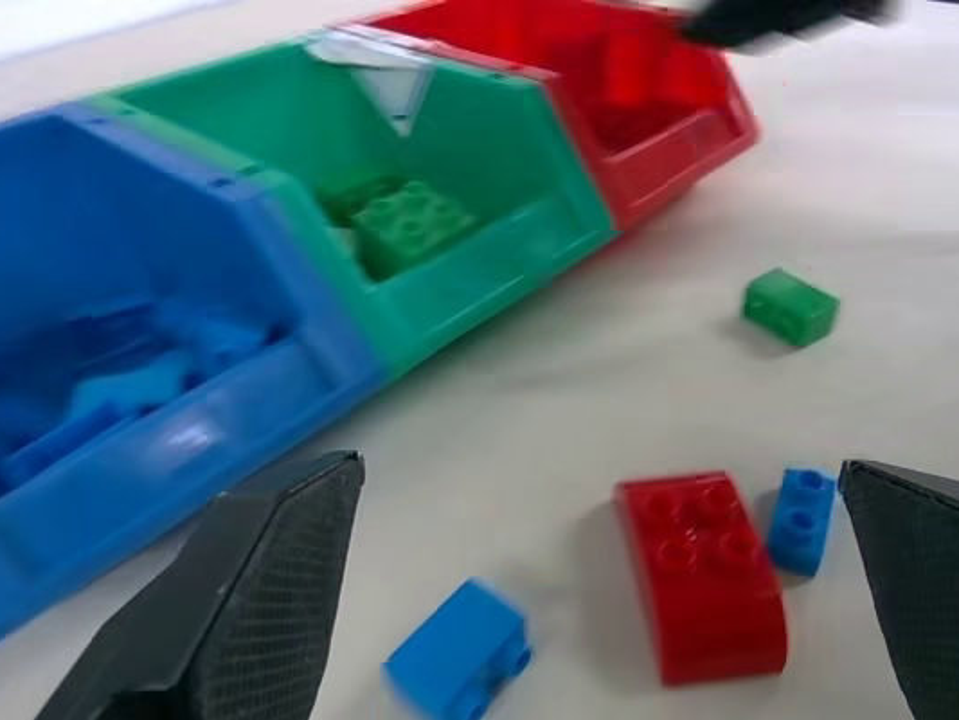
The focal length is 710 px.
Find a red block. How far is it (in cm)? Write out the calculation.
Pixel: (700, 573)
Edges: (680, 476), (732, 678)
Span in the image = sqrt((732 - 680)^2 + (678 - 476)^2) = 209 px
Physical span ≈ 5.6 cm
Distance from the camera = focal length * physical span / span in the image = 710 * 5.6 / 209 = 19.0 cm
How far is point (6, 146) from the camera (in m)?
0.243
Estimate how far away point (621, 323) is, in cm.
28.3
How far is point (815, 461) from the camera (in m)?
0.225
